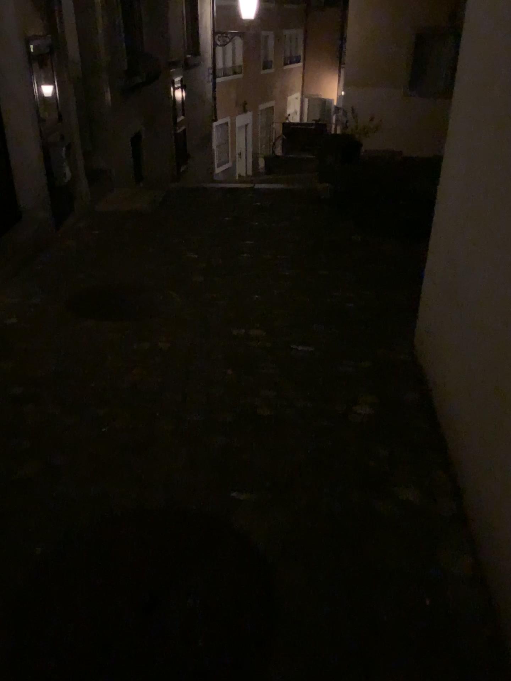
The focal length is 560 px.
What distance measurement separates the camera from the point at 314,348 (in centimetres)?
302

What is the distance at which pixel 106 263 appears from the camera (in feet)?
14.2

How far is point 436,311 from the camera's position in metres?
2.41

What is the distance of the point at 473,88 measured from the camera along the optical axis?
6.49ft

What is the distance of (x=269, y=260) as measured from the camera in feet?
14.9

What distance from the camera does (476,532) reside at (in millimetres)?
1706

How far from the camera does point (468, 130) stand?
6.66 ft

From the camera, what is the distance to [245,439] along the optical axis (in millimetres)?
2242

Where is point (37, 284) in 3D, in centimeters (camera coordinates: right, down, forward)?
(-146, -33, 378)

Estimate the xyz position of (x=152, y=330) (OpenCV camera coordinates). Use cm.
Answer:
(-58, -2, 317)

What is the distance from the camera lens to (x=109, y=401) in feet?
8.05

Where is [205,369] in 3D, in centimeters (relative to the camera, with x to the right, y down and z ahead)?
(-24, 18, 276)

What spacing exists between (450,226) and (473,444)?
35.8 inches

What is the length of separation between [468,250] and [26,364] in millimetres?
2050
